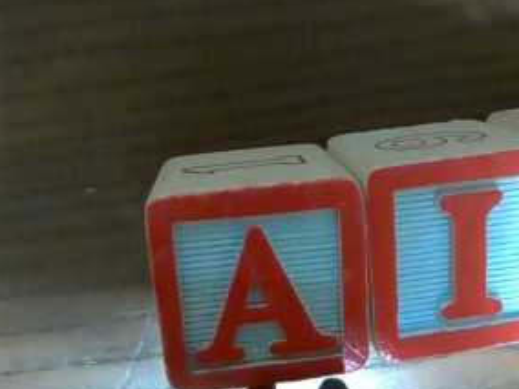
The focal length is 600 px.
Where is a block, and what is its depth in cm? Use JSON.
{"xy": [256, 232], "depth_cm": 8.0}
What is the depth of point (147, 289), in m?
0.113
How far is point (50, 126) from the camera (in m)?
0.103
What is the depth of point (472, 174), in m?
0.083
